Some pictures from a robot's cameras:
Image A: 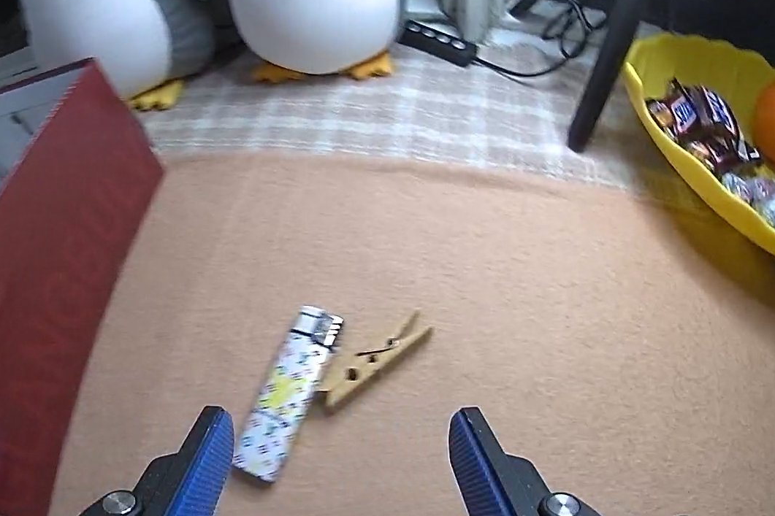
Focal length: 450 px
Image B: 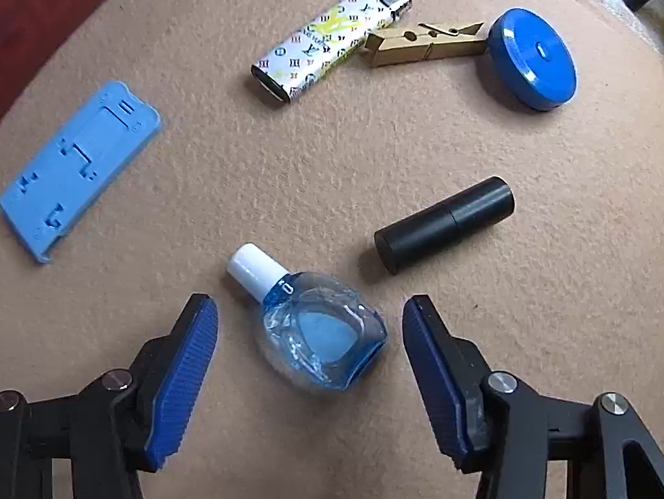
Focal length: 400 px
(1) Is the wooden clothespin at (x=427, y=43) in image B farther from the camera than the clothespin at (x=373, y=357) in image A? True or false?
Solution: False
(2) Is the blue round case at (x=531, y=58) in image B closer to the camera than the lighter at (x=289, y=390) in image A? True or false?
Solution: True
